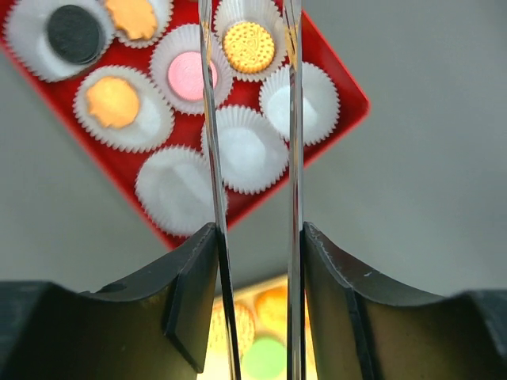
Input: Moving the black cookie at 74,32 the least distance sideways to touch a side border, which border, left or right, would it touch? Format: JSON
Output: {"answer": "left"}
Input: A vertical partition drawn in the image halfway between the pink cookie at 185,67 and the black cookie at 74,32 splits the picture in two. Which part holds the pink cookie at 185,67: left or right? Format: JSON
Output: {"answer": "right"}
